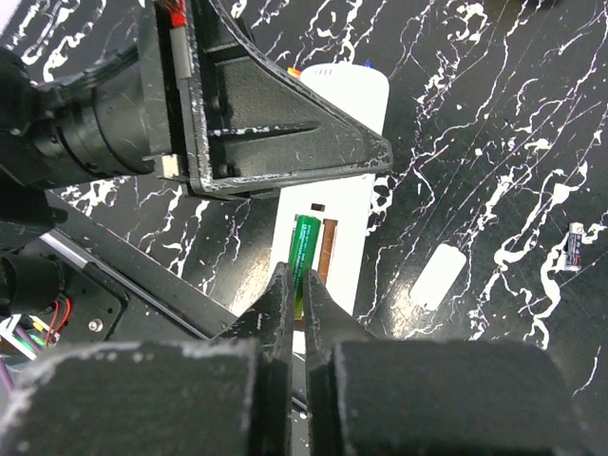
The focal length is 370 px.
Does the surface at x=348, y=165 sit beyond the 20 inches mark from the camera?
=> No.
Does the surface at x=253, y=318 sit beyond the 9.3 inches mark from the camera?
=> No.
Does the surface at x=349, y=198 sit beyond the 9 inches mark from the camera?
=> No.
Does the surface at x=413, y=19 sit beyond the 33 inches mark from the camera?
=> No.
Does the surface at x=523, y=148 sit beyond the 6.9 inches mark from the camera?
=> Yes.
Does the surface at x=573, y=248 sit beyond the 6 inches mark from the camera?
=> Yes.
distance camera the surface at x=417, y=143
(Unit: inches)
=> Looks like 14.3 inches.
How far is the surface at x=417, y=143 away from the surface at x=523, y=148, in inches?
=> Looks like 3.8 inches.
